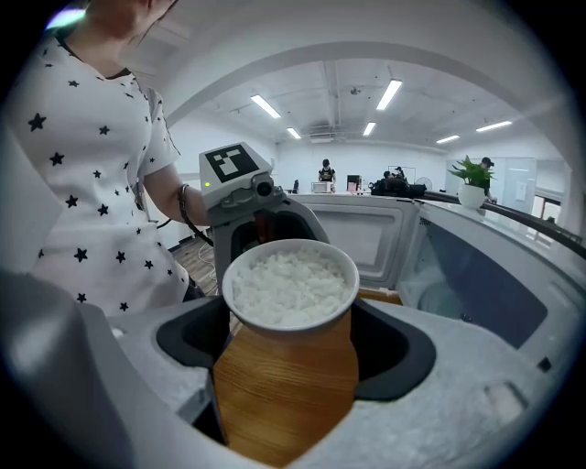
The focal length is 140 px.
Operator: how far is it the spot at (322, 153) to the spot at (245, 306)
I need it in feet.
Robot: Estimated: 20.1ft.
Operator: Using depth, how far is the spot at (271, 106) from the spot at (259, 199) in feet?
Robot: Roughly 11.6ft in a straight line.
Operator: What's the distance from my viewpoint to the spot at (245, 306) in feet?
Robot: Looks like 0.3ft.
Operator: Check the photo: how much farther is the spot at (363, 169) than the spot at (365, 242) in feet?
Robot: Around 14.1ft, I think.
